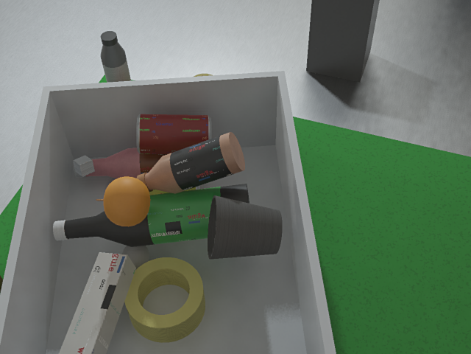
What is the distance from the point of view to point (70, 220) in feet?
3.026

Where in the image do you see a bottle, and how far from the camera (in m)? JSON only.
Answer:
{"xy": [196, 165], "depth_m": 0.863}

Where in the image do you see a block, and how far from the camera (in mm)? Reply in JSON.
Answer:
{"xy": [84, 166], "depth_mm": 1008}

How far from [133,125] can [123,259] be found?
0.285 metres

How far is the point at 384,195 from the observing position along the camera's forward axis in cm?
104.0

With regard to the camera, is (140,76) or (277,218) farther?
(140,76)

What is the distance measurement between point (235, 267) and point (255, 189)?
0.531 feet

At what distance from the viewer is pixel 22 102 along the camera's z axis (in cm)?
222.6

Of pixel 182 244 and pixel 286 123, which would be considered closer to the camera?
pixel 286 123

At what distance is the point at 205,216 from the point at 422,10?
198.5 centimetres

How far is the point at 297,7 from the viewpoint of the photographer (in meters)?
2.558

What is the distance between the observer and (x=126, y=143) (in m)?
1.089

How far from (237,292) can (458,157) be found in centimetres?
48.5

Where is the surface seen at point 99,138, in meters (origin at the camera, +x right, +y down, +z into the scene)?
(-0.243, -0.069, 1.075)

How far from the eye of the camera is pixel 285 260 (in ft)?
3.144

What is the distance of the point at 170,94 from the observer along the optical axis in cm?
100.7

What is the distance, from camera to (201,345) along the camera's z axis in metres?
0.871

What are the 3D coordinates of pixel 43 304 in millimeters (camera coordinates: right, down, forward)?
(-279, 185, 871)

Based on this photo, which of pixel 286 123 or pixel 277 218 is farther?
pixel 286 123
